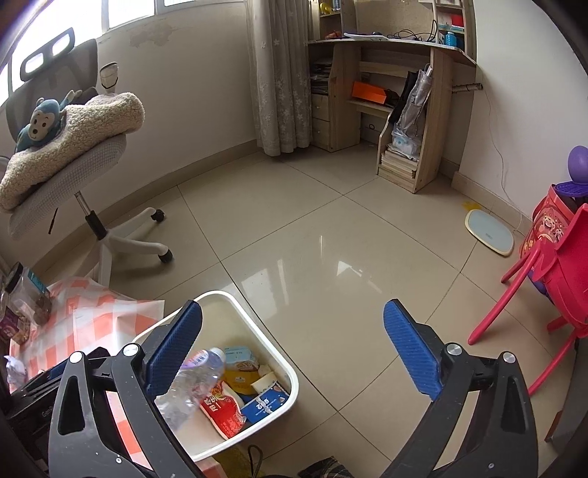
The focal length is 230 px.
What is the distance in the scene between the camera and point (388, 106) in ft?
3.290

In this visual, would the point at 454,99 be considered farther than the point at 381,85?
No

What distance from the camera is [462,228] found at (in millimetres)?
763

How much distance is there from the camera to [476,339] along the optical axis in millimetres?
423

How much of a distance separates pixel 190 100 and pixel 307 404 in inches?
55.20

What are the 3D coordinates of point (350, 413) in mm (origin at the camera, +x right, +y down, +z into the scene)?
(127, 386, 388)

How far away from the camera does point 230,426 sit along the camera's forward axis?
0.312 metres

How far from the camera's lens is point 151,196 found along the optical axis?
1.133m

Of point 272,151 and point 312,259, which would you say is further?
point 272,151

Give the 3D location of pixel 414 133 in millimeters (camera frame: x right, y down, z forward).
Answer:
(511, -454, 786)

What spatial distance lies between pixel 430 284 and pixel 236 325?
1.886 ft

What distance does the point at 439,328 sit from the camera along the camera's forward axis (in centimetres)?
50.1

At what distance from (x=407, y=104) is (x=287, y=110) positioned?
0.622m

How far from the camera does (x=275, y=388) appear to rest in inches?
15.03

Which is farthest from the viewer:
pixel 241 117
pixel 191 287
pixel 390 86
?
pixel 241 117

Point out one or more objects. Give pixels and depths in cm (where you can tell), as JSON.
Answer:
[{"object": "grey swivel chair", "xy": [73, 165]}, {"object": "blue monkey plush toy", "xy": [36, 121]}, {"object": "pale lace curtain", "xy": [279, 73]}, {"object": "blue biscuit box", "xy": [266, 401], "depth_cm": 35.3}, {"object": "cream fleece blanket", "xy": [81, 129]}, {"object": "pale blue bathroom scale", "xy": [488, 231], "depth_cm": 71.6}]

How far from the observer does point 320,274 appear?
684mm

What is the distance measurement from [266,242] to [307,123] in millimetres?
809
